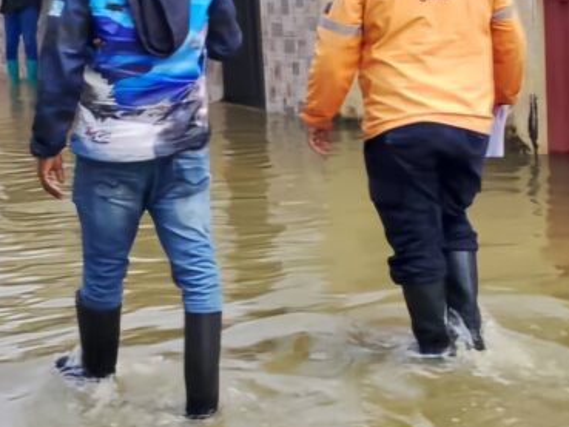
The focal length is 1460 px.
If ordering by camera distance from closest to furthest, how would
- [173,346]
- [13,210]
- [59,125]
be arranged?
[59,125] → [173,346] → [13,210]

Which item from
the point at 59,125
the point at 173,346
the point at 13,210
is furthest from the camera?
the point at 13,210

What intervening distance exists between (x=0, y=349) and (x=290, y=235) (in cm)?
219

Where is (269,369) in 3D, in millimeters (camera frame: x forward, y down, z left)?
(5015, 531, 51)

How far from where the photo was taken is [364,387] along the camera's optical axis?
4714mm

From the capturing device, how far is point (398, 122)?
4.61 meters

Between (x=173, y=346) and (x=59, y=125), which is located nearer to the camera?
(x=59, y=125)

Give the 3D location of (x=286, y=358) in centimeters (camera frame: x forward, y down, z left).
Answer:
(514, 51, -1)

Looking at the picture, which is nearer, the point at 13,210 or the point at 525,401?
the point at 525,401

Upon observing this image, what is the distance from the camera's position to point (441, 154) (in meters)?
4.63

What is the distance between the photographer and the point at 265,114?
40.8ft

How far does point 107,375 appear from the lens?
15.7 ft

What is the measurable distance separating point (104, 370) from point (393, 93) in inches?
50.9

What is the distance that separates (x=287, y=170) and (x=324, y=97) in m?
4.69

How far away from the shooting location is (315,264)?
6.63m

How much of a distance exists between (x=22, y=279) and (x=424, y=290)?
245 centimetres

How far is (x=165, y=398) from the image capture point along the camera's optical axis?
4.73 meters

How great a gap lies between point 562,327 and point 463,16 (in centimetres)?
131

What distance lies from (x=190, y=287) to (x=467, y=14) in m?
1.24

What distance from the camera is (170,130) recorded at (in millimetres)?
4359

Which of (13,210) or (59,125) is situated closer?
(59,125)

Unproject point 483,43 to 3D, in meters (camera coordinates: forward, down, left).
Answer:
(4.69, -0.55, -0.65)

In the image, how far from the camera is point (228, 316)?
227 inches
